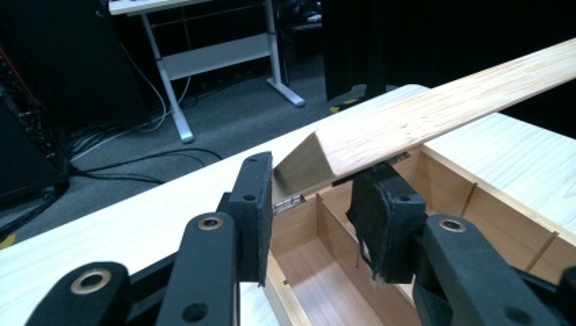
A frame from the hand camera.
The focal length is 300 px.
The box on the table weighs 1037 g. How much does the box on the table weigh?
The box on the table weighs 1037 g.
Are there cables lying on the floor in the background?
Yes, dark cables are lying on the floor to the left.
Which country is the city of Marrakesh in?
Marrakesh is in Morocco.
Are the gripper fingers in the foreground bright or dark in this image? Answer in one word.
Dark
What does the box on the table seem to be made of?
Light-coloured wood
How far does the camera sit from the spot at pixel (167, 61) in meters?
roughly 1.82m
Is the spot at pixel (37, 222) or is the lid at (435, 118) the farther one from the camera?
the spot at pixel (37, 222)
